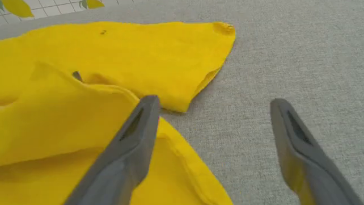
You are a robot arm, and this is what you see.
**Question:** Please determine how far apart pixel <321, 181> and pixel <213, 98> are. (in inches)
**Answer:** 4.9 inches

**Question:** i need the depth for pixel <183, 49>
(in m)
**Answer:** 0.245 meters

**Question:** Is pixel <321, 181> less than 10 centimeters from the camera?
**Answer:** yes

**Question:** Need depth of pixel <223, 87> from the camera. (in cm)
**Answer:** 19.7 centimeters

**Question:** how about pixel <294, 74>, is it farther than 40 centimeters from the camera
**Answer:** no

